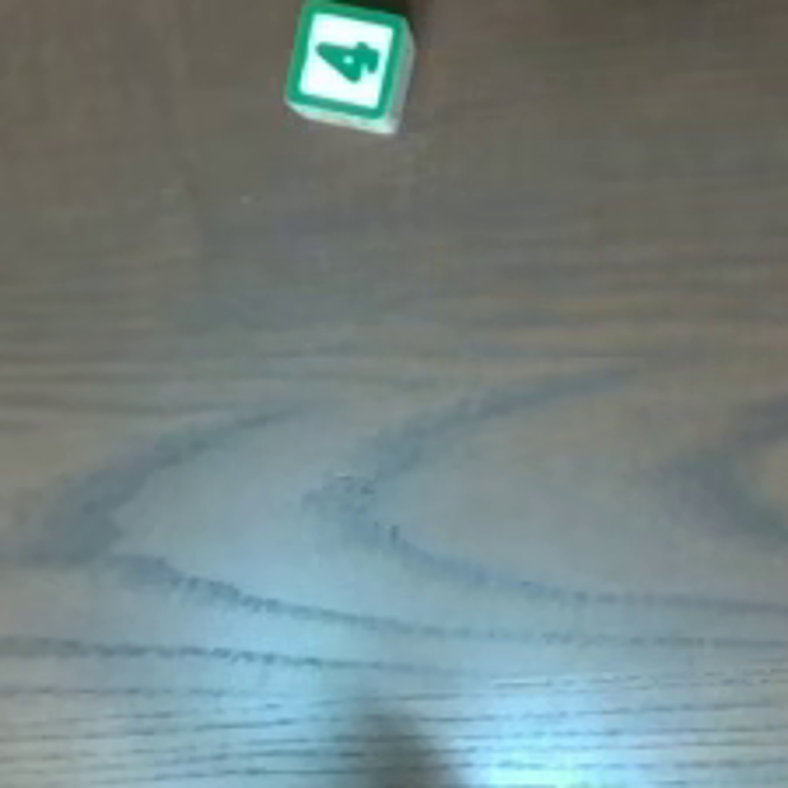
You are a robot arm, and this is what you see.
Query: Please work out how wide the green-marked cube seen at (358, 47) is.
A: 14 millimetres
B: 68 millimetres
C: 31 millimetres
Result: C
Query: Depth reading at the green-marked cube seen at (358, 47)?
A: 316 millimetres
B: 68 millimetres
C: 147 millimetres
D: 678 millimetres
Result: A
